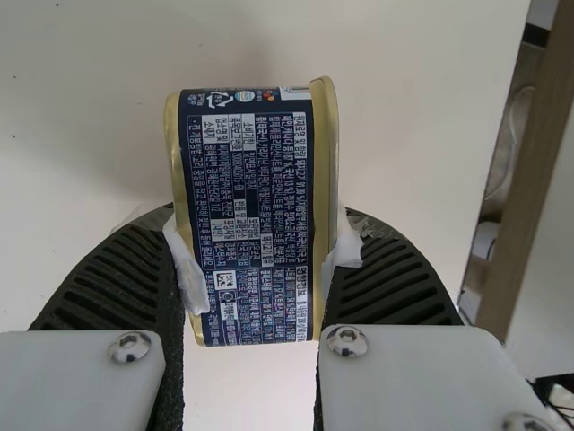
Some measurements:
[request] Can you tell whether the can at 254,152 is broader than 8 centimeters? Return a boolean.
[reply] false
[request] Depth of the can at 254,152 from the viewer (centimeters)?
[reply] That's 9.8 centimeters.
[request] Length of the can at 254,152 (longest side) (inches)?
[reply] It's 3.1 inches long.
